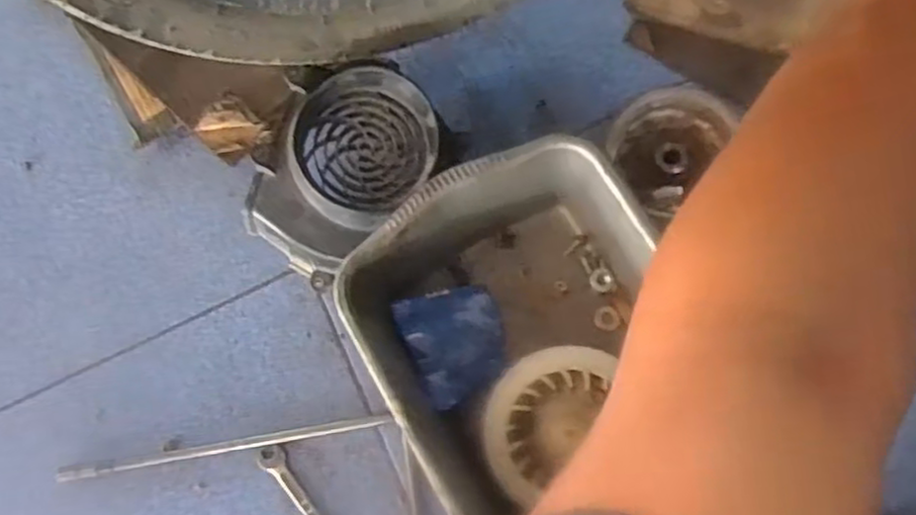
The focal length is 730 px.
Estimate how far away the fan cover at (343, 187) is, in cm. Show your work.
Edge pixels: (416, 85), (265, 241)
Physical span ~ 17.6 cm
Apparent span = sqrt((416 - 265)**2 + (241 - 85)**2) = 217 px
Distance from the camera = focal length * physical span / apparent span = 730 * 17.6 / 217 = 59.2 cm
